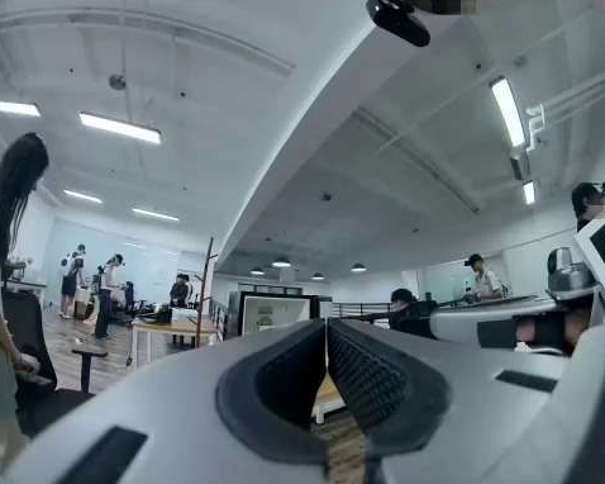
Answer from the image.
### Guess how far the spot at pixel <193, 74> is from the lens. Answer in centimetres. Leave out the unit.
166.9

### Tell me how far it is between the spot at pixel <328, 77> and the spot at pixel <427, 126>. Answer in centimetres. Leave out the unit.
218.8

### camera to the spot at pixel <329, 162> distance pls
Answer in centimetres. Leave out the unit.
306.1

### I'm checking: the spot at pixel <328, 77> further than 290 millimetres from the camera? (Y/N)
Y

